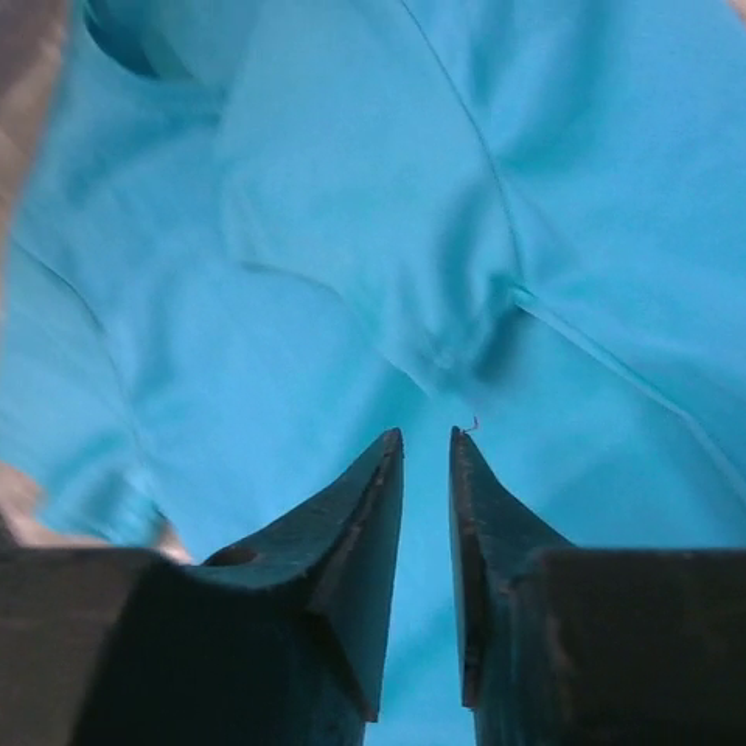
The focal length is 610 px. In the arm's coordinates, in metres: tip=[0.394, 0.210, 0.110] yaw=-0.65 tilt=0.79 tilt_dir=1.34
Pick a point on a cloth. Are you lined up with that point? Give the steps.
Cloth: at (314, 224)
Going straight down, the gripper lands at: (526, 379)
Error right in the picture ≈ -0.094 m
Error up in the picture ≈ 0.061 m
Picture right, in the arm's axes = (cos(yaw), sin(yaw)) = (cos(-0.65), sin(-0.65)) = (0.796, -0.605)
Picture up, in the arm's axes = (-sin(yaw), cos(yaw)) = (0.605, 0.796)
Move = error right × picture right + error up × picture up = -0.094 × (0.796, -0.605) + 0.061 × (0.605, 0.796) = (-0.038, 0.105) m
Target = tip + move = (0.394, 0.210) + (-0.038, 0.105) = (0.356, 0.315) m
Length of the move = √((-0.038)² + 0.105²) = 0.112 m
Lined up (within 0.02 m)? 0.112 ≥ 0.02, so no
